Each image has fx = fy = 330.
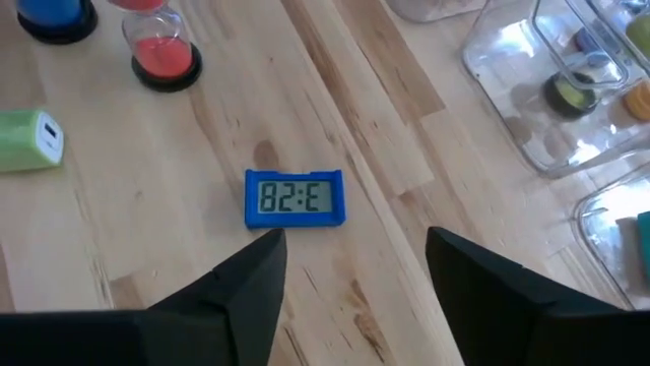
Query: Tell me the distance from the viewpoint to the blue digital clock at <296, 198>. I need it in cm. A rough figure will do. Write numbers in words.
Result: twenty-one centimetres
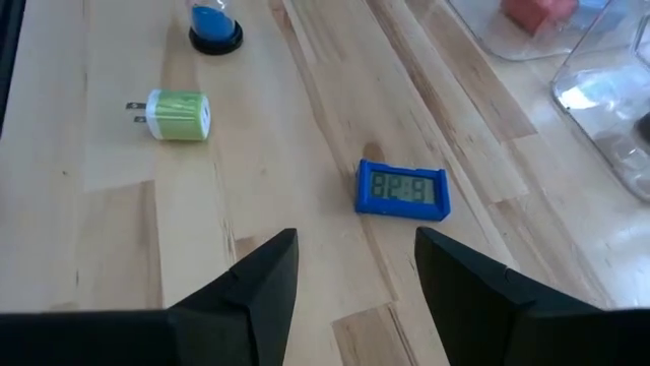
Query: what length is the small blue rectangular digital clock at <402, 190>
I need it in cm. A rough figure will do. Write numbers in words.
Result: six centimetres
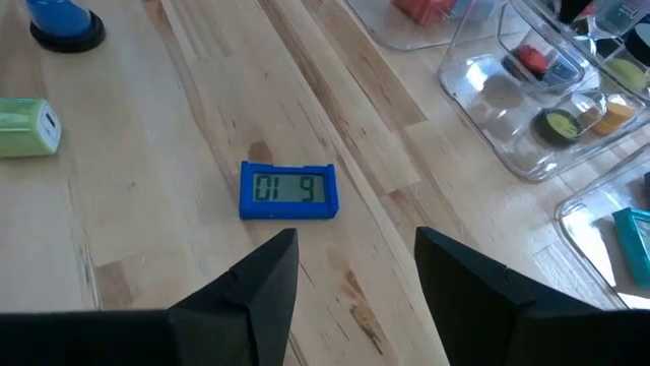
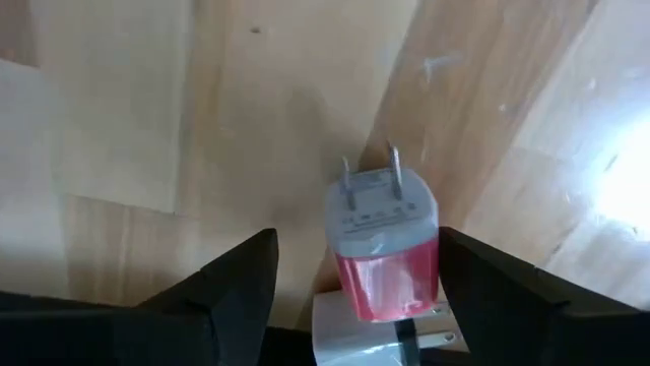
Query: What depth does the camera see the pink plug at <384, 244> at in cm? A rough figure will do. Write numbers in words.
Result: eight centimetres
